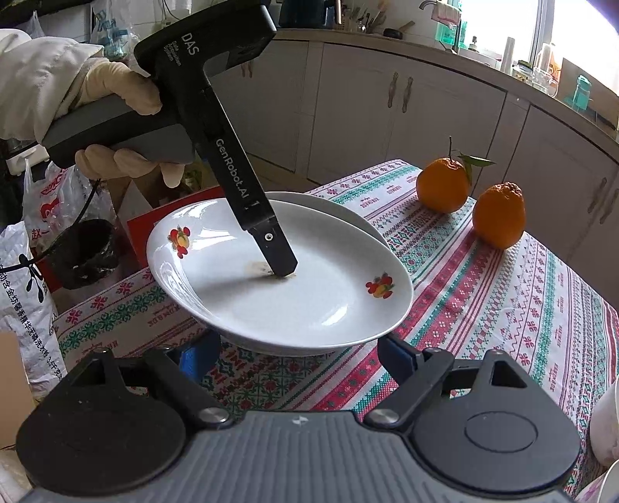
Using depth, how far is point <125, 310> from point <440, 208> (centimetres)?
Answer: approx 40.1 cm
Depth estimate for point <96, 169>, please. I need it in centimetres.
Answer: Estimated at 16.2 cm.
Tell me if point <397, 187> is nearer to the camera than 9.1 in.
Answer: no
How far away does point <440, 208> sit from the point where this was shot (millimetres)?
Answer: I'd estimate 371 mm.
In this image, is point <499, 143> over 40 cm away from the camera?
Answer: yes
